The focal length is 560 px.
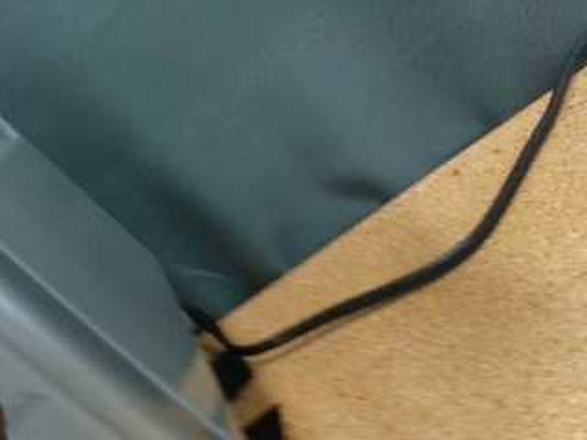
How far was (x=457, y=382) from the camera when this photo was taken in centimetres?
23.3

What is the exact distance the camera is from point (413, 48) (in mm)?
361

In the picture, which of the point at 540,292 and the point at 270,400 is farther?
the point at 270,400

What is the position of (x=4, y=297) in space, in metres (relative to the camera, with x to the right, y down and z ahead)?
(-0.062, 0.016, 0.117)

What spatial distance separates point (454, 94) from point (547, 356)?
206 millimetres

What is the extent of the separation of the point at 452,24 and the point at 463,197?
114mm

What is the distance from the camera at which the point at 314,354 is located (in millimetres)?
309

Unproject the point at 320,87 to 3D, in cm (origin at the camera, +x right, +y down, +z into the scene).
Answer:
(1.1, -8.6, 36.6)

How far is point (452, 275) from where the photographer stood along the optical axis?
28.2cm

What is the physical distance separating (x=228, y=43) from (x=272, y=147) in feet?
0.237

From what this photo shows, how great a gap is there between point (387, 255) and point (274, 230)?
10.0 centimetres

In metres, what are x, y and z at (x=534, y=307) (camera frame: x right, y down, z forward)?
(0.097, 0.037, 0.236)

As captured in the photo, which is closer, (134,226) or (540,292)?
(540,292)

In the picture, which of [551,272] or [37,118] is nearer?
[551,272]

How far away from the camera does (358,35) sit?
358 mm

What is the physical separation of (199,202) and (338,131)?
4.22 inches

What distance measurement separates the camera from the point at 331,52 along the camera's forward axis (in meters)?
0.360

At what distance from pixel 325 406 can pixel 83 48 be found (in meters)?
0.255

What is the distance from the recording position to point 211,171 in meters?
0.380

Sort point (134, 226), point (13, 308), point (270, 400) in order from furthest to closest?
point (134, 226) → point (270, 400) → point (13, 308)

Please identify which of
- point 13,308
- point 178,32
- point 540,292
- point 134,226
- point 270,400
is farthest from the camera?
point 134,226

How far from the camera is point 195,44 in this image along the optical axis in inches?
13.89

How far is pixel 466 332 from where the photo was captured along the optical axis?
24.9 centimetres
